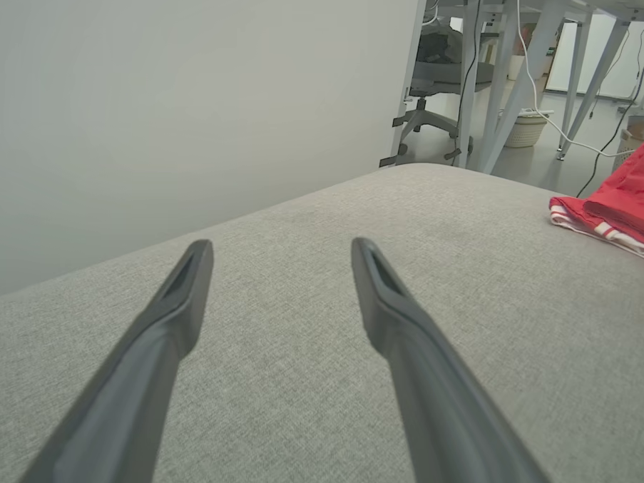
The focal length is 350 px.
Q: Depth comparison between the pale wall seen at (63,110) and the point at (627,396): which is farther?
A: pale wall seen at (63,110)
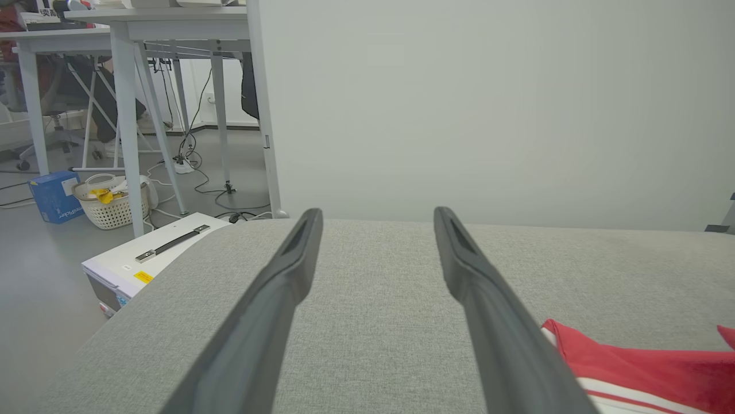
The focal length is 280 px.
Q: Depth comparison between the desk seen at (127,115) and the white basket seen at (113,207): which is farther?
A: white basket
